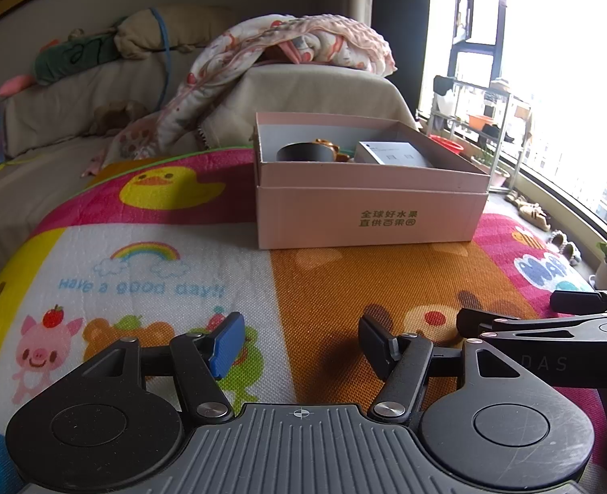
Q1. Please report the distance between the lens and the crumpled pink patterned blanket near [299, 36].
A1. 399 mm.

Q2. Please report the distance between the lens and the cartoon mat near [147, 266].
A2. 193 mm.

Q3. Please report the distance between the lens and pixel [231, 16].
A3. 823 mm.

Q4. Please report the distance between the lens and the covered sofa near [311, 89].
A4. 416 mm.

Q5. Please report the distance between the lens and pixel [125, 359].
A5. 73 mm.

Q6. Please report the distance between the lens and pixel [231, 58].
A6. 414 mm.

